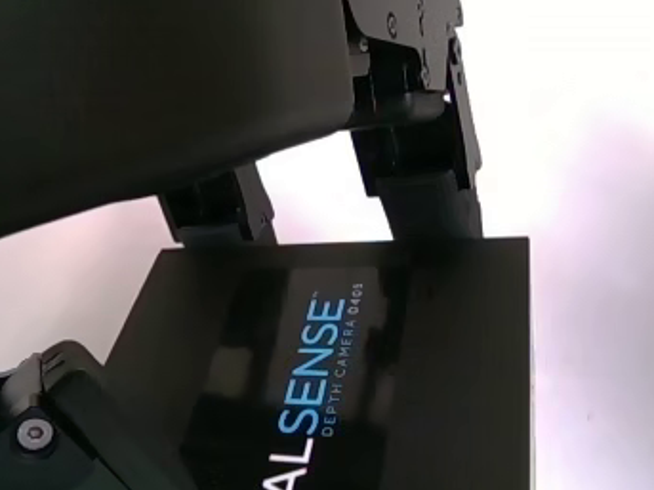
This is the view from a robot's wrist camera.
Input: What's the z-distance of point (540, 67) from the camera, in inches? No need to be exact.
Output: ~14 in
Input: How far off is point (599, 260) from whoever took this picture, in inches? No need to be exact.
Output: ~11 in
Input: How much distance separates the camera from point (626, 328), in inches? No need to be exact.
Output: ~11 in
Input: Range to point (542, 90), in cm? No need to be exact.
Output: ~34 cm
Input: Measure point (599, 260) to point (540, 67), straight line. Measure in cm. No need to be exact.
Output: ~11 cm
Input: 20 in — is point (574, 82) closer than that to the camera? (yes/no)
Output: yes
